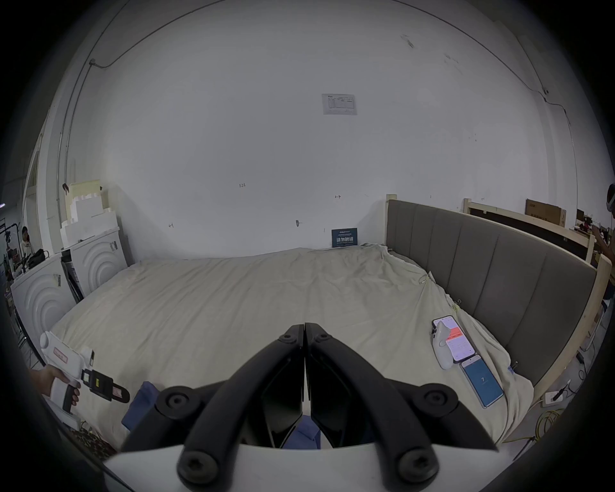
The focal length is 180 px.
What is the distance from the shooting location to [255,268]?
956 millimetres

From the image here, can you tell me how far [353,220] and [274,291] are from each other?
749mm

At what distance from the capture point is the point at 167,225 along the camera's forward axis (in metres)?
1.143

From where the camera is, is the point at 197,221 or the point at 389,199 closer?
the point at 389,199

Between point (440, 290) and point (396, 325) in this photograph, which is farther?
point (440, 290)

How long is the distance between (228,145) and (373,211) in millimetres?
1067

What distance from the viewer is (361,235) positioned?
122.8cm

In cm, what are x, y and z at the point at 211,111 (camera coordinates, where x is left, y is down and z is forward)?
(66.5, -93.2, 91.4)

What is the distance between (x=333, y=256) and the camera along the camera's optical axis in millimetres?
1033

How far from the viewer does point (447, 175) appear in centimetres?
109.8

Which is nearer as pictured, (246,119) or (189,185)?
(246,119)

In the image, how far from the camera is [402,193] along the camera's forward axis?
114.4 centimetres

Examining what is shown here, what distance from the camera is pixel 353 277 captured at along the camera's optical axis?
76.5cm

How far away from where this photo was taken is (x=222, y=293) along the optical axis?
0.701 meters

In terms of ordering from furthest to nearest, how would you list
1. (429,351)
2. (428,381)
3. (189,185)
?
(189,185), (429,351), (428,381)

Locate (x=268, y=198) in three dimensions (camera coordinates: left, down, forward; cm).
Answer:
(25.1, -31.2, 113.0)

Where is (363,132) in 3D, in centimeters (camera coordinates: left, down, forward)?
(-36.6, -75.1, 101.3)

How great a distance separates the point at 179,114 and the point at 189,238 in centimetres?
96.5

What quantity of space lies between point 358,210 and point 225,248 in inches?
37.79

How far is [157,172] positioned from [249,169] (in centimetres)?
79.2

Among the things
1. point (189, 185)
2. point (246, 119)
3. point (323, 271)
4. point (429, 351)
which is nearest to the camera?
point (429, 351)

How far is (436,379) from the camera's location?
0.274 metres

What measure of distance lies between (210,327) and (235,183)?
0.907 metres
